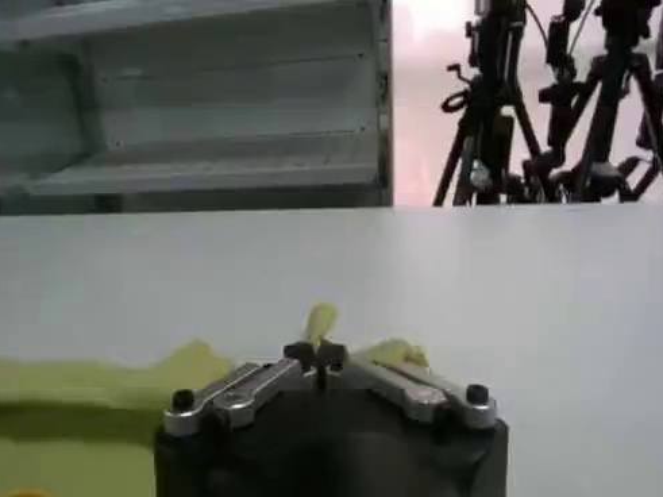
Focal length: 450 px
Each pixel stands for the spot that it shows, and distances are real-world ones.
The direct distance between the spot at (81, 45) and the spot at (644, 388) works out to 154 centimetres.
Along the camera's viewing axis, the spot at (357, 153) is 108 centimetres out.
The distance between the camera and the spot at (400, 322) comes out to 33 centimetres.
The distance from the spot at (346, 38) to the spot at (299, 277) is 100 centimetres.
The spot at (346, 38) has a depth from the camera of 121 centimetres.
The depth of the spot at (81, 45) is 129 centimetres.
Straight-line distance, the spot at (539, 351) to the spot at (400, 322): 9 centimetres.
